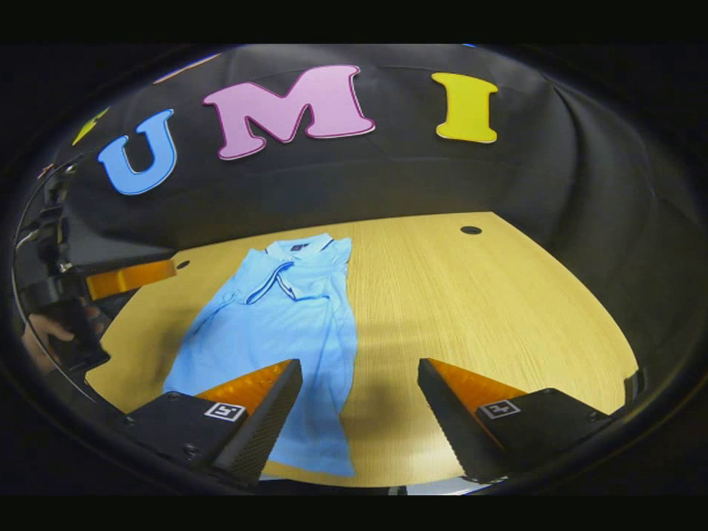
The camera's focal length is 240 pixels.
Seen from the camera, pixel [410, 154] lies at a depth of 54.5 centimetres.
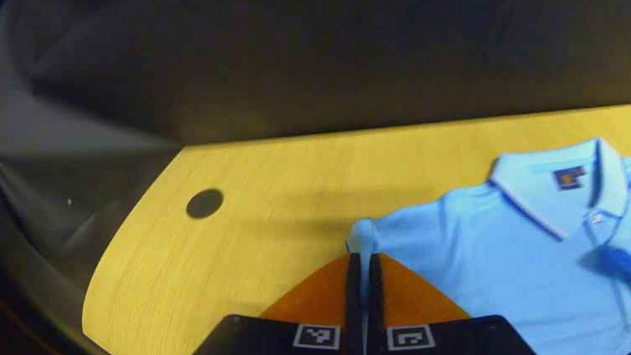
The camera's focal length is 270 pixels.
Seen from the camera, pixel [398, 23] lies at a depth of 16.6 centimetres.
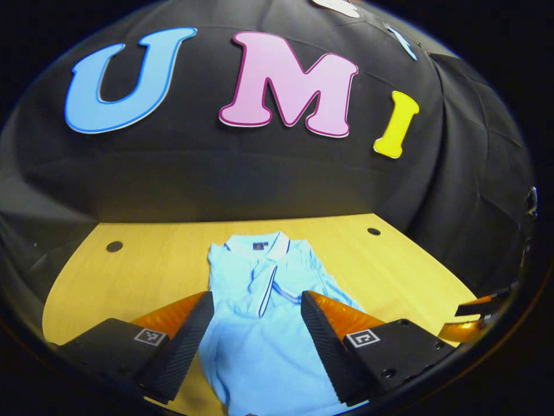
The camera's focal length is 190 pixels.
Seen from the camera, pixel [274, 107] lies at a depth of 35.3 centimetres.
